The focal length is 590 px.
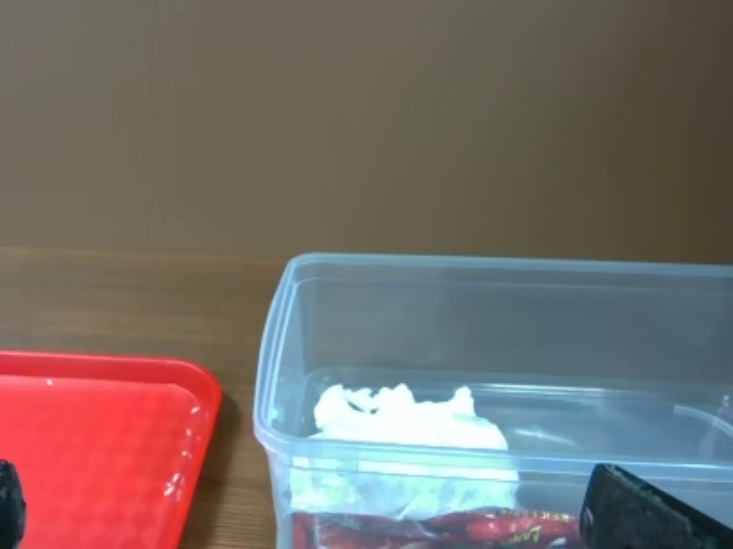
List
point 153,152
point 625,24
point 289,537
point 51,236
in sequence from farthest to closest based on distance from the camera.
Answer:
point 51,236, point 153,152, point 625,24, point 289,537

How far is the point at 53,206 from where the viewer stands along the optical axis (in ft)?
1.987

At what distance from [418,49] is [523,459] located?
16.37 inches

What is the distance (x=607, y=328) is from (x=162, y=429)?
302 mm

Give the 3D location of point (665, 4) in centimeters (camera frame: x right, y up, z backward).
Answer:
(25.1, 22.9, -52.3)

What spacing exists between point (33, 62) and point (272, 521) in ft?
1.630

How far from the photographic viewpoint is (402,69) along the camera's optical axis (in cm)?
54.7

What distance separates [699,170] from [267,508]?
50.9cm

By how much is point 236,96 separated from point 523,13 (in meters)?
0.268

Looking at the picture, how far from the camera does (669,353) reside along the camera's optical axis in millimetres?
414

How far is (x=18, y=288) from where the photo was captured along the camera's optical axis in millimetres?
532

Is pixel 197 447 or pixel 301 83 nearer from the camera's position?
pixel 197 447

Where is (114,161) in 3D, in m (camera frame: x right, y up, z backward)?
(-0.263, 0.118, -0.585)

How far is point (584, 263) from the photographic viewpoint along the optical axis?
0.392 metres

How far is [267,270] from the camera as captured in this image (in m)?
0.592

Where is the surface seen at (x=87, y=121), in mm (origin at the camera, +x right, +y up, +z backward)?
(-284, 156, -567)

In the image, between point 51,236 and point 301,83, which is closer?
point 301,83

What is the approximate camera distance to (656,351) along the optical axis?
16.29 inches

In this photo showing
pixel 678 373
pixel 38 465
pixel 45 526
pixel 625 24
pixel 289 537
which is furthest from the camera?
pixel 625 24

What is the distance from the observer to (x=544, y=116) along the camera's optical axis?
22.23 inches

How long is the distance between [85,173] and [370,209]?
0.303 metres

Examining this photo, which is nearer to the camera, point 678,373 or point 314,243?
point 678,373

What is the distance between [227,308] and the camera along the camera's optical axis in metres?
0.519
